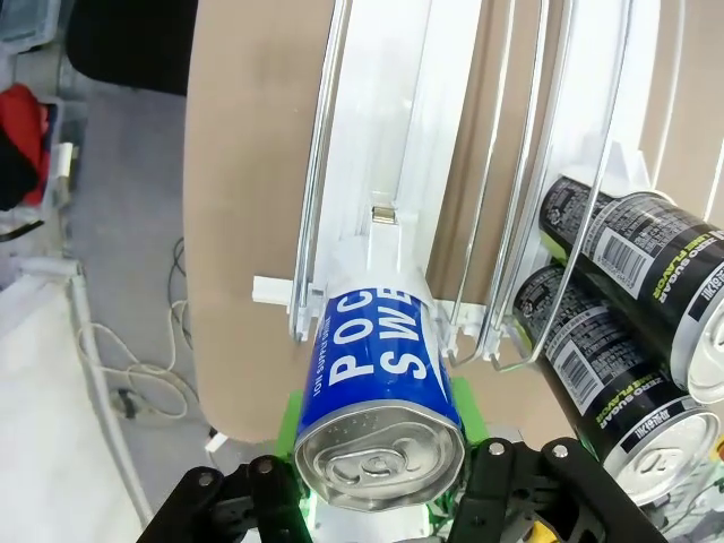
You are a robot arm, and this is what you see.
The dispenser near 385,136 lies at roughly 203 mm from the camera.
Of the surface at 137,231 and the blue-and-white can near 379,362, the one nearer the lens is the blue-and-white can near 379,362.
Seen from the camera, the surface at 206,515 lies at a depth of 89 mm.
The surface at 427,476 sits 114 mm from the camera.
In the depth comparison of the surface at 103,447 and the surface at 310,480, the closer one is the surface at 310,480.
